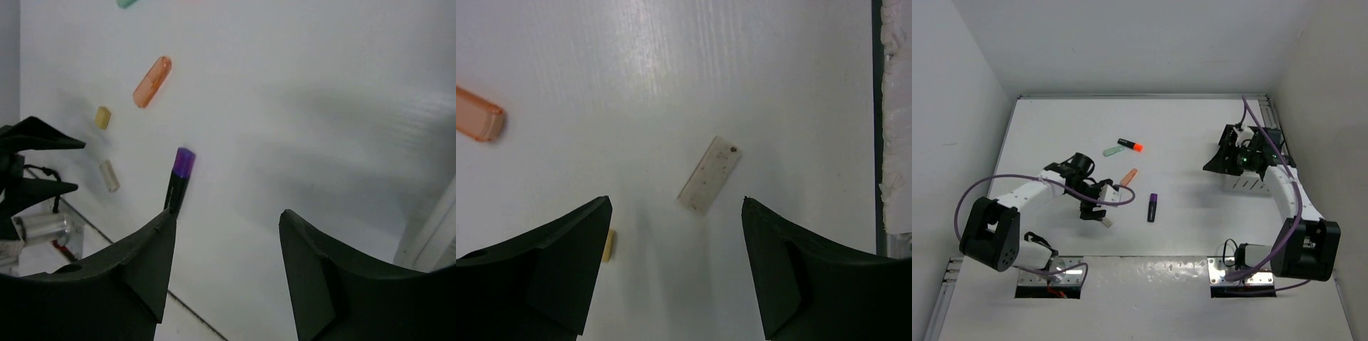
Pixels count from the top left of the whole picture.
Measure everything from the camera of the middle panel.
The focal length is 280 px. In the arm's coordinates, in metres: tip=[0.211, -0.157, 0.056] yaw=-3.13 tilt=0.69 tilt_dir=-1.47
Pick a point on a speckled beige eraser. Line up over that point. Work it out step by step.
Speckled beige eraser: at (708, 174)
Going straight down, the gripper lands at: (682, 182)
Gap right in the picture ≈ 0.019 m
Gap up in the picture ≈ 0.006 m
Picture right, in the arm's axes = (cos(yaw), sin(yaw)) = (cos(-3.13), sin(-3.13)) = (-1.000, -0.012)
Picture up, in the arm's axes = (-sin(yaw), cos(yaw)) = (0.012, -1.000)
Move = gap right × picture right + gap up × picture up = 0.019 × (-1.000, -0.012) + 0.006 × (0.012, -1.000) = (-0.019, -0.006) m
Goal = tip + move = (0.211, -0.157) + (-0.019, -0.006) = (0.192, -0.163) m
Length of the move = √((-0.019)² + (-0.006)²) = 0.01992 m
Lined up already (within 0.02 m)? 0.01992 < 0.02, so yes
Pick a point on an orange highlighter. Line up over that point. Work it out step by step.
Orange highlighter: at (477, 121)
Going straight down, the gripper lands at: (682, 182)
Gap right in the picture ≈ -0.134 m
Gap up in the picture ≈ 0.045 m
Picture right, in the arm's axes = (cos(yaw), sin(yaw)) = (cos(-3.13), sin(-3.13)) = (-1.000, -0.012)
Picture up, in the arm's axes = (-sin(yaw), cos(yaw)) = (0.012, -1.000)
Move = gap right × picture right + gap up × picture up = -0.134 × (-1.000, -0.012) + 0.045 × (0.012, -1.000) = (0.135, -0.043) m
Goal = tip + move = (0.211, -0.157) + (0.135, -0.043) = (0.346, -0.200) m
Length of the move = √(0.135² + (-0.043)²) = 0.142 m
Lined up already (within 0.02 m)? 0.142 ≥ 0.02, so no
